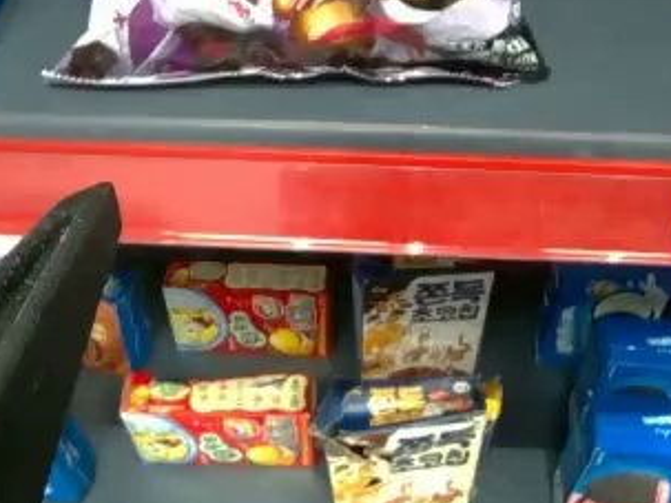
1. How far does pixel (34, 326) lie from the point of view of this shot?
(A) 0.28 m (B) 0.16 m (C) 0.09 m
(C) 0.09 m
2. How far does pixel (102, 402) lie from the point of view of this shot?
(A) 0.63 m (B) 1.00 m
(A) 0.63 m
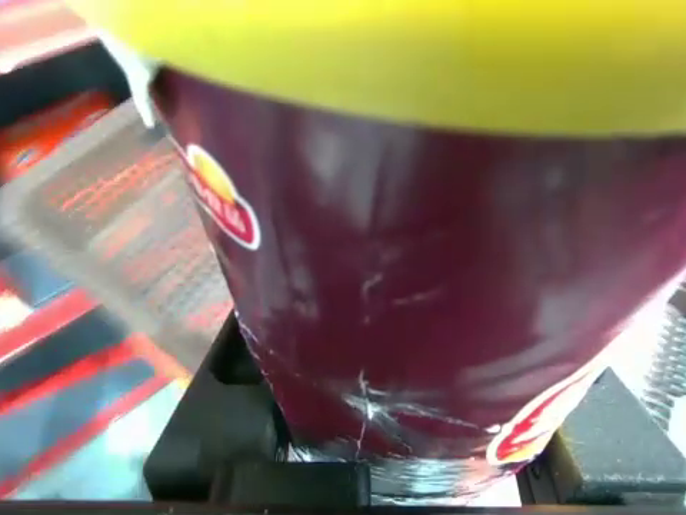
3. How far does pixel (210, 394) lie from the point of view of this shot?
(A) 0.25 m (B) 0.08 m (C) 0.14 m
(B) 0.08 m
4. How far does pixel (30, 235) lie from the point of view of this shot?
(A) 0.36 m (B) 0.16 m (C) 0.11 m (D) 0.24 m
(A) 0.36 m
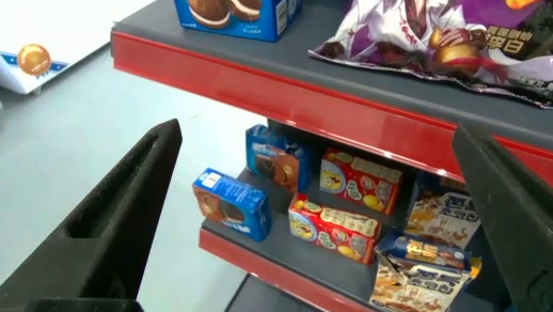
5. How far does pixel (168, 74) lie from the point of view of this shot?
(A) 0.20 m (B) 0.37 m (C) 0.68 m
(B) 0.37 m
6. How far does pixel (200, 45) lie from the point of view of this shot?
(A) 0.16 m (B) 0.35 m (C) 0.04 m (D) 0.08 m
(B) 0.35 m
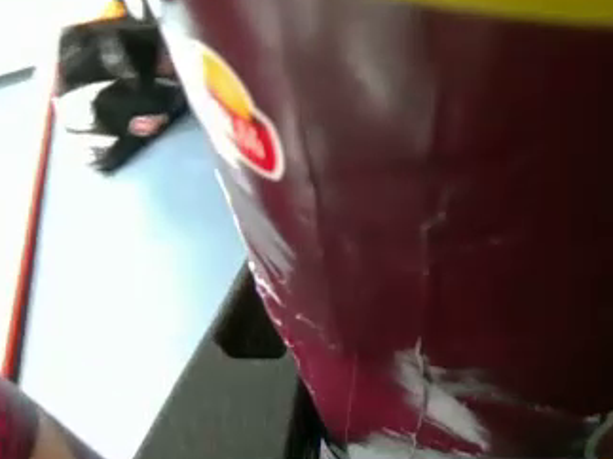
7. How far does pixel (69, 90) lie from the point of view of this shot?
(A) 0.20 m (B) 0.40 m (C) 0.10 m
(B) 0.40 m
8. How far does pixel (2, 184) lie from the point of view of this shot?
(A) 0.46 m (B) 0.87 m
(A) 0.46 m
